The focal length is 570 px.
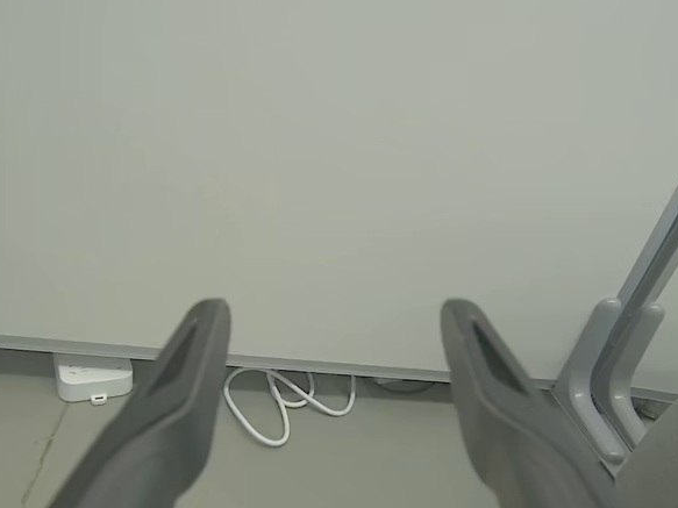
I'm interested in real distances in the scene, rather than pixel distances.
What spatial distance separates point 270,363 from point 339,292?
0.148m

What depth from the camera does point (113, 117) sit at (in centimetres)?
61.3

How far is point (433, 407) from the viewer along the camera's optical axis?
90.1cm

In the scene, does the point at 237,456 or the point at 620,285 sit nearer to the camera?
the point at 237,456

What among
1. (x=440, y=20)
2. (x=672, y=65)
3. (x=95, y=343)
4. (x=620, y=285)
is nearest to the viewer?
(x=440, y=20)

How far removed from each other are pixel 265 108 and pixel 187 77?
0.282ft

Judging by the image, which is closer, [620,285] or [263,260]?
[263,260]

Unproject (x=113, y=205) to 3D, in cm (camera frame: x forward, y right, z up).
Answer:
(66.0, -25.7, 5.6)

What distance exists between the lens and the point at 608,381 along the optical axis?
2.966 feet

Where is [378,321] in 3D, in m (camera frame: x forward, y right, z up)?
(0.793, 0.056, -0.095)

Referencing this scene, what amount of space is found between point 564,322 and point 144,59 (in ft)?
2.190

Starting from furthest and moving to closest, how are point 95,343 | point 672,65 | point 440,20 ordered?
1. point 95,343
2. point 672,65
3. point 440,20

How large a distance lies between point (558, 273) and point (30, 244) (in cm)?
68.4

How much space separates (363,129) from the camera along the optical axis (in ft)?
2.148

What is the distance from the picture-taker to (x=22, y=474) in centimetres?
64.4

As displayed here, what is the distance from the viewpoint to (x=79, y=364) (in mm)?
771

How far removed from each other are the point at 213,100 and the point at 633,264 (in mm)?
617

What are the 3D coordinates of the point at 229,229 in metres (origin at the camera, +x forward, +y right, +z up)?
(0.693, -0.131, 0.029)

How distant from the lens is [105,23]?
22.37 inches

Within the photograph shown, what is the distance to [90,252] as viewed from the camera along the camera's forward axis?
26.97 inches

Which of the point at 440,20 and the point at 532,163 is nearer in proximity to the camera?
the point at 440,20

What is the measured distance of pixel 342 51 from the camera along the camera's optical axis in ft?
1.999

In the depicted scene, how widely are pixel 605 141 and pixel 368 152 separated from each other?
300 mm
